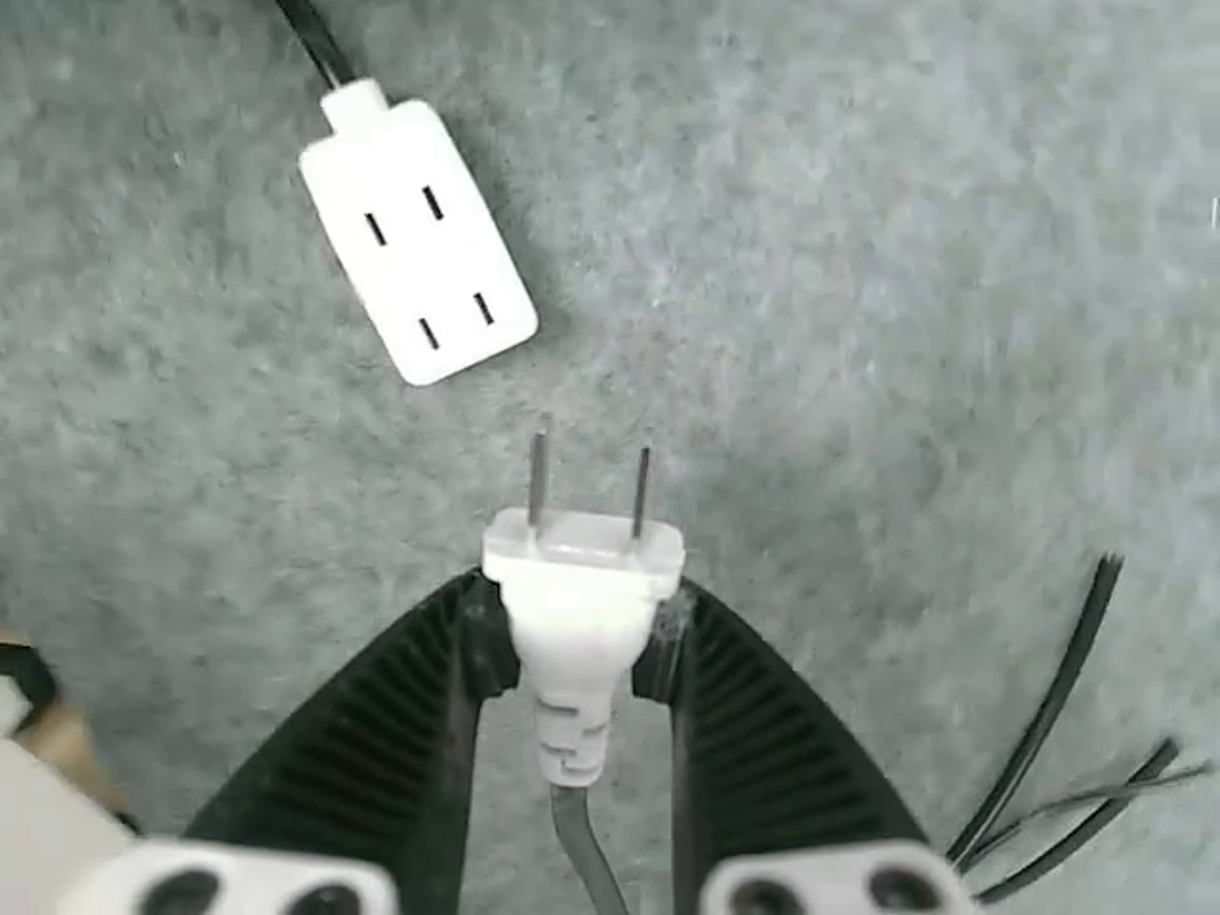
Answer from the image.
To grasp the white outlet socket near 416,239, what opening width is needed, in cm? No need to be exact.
3 cm
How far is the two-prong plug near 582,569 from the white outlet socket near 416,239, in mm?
88 mm
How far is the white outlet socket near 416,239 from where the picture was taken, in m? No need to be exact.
0.17 m
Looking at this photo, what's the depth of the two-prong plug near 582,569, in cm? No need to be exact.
11 cm
